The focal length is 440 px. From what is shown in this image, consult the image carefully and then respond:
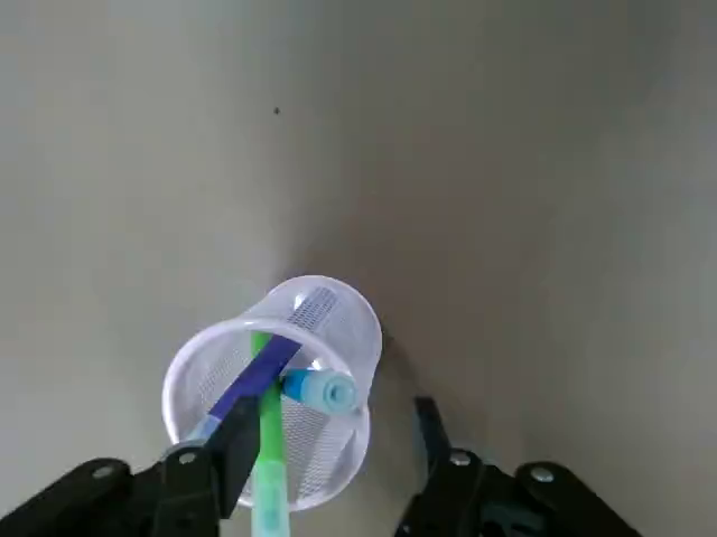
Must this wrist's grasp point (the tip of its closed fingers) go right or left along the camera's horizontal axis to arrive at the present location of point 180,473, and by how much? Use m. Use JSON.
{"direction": "left", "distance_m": 0.033}

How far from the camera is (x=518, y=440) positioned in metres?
0.271

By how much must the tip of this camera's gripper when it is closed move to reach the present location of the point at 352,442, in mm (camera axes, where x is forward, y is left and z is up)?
(29, -5, -21)

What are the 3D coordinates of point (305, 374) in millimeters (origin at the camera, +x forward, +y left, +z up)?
(201, 25, -46)

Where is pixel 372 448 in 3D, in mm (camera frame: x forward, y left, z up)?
(286, -8, -115)

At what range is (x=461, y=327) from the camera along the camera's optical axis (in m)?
0.259

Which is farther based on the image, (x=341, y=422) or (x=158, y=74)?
(x=158, y=74)

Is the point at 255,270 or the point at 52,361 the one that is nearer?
the point at 255,270

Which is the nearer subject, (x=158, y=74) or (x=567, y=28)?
(x=567, y=28)

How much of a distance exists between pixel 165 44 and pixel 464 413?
28.2cm

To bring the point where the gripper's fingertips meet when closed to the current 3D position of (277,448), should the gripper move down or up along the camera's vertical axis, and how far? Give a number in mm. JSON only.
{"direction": "down", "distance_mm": 28}

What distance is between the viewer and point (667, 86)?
0.707ft

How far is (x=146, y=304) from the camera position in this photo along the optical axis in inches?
11.24

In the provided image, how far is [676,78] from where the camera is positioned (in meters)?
0.214

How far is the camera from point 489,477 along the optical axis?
10.3 centimetres

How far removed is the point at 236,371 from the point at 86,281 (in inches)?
5.74

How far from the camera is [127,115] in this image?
257 millimetres

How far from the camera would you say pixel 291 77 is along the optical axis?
9.43 inches

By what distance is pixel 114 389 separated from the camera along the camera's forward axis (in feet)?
1.000

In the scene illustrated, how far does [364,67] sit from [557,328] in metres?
0.182

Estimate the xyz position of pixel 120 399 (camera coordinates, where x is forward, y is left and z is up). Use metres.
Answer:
(0.306, 0.170, -0.089)

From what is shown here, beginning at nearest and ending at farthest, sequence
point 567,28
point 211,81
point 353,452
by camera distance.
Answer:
1. point 353,452
2. point 567,28
3. point 211,81

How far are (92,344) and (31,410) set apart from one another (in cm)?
8.1

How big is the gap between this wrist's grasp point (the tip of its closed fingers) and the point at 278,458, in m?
0.056

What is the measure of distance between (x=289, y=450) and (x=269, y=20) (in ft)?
0.731

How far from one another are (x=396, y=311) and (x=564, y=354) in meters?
0.102

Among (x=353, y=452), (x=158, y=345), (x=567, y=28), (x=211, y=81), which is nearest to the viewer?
(x=353, y=452)
